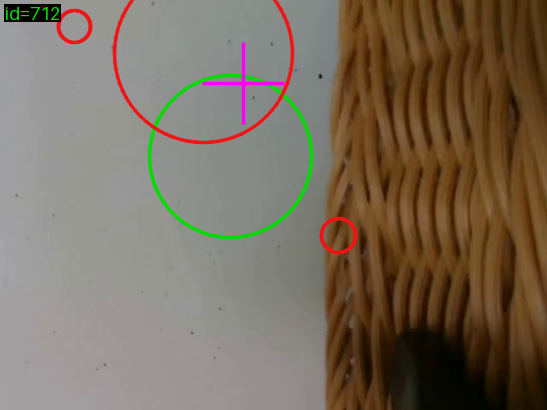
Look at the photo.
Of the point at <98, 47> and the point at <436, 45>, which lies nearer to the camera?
the point at <436, 45>
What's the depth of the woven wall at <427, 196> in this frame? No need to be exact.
13 centimeters
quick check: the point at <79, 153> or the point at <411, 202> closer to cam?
the point at <411, 202>
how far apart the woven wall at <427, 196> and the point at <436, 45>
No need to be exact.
4 centimeters
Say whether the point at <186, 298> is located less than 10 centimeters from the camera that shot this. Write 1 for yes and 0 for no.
0
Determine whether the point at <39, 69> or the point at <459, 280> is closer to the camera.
the point at <459, 280>
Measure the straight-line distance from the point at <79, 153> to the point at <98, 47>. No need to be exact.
4 centimeters
